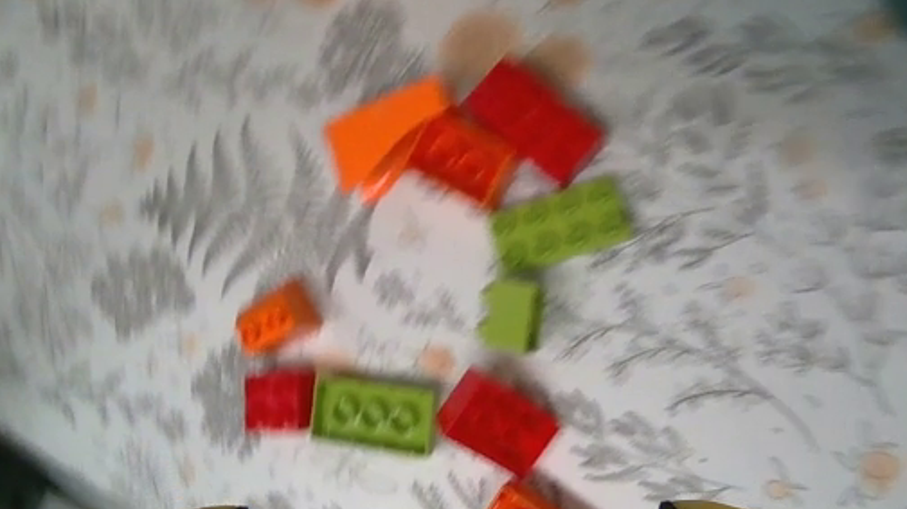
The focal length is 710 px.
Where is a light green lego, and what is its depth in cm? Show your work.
Position in the image: (580, 220)
Opposite edges: (497, 248), (625, 205)
Size in the image = sqrt((625 - 497)^2 + (248 - 205)^2) = 135 px
Real size: about 6.3 cm
Distance = focal length * real size / size in the image = 710 * 6.3 / 135 = 33.1 cm
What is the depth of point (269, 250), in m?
0.389
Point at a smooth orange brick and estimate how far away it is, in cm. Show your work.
Position in the image: (281, 315)
Opposite edges: (239, 337), (310, 301)
Size in the image = sqrt((310 - 239)^2 + (337 - 301)^2) = 80 px
Real size: about 4.0 cm
Distance = focal length * real size / size in the image = 710 * 4.0 / 80 = 35.5 cm
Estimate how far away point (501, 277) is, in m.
0.348
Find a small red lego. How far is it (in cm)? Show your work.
Position in the image: (281, 396)
Opposite edges: (245, 400), (312, 400)
Size in the image = 312 - 245 = 67 px
Real size: about 3.5 cm
Distance = focal length * real size / size in the image = 710 * 3.5 / 67 = 37.1 cm
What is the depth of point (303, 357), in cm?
37.6
